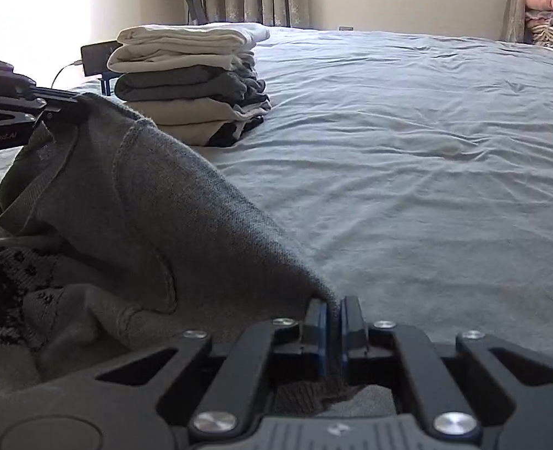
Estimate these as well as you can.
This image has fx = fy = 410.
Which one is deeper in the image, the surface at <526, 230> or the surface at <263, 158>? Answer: the surface at <263, 158>
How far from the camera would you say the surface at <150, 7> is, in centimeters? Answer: approx. 210.2 cm
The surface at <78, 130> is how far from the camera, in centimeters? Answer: approx. 20.4 cm
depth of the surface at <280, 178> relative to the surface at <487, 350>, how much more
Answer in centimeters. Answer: approx. 33.6 cm
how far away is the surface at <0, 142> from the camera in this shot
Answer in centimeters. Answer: approx. 19.5 cm
